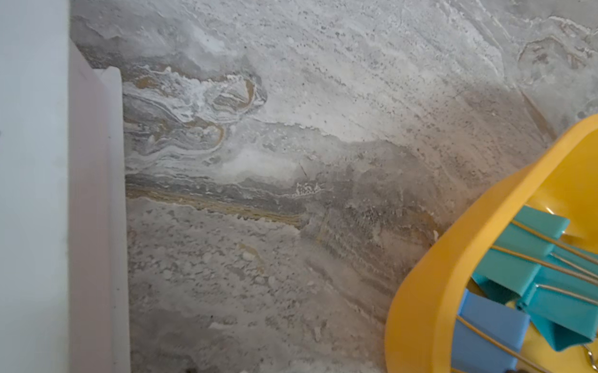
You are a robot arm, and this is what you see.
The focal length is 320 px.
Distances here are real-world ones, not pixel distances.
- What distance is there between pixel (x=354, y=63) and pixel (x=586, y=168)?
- Just about 12.4 centimetres.
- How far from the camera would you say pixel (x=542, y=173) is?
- Its depth is about 10.0 centimetres.
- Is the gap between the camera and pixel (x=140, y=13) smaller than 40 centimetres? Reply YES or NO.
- YES
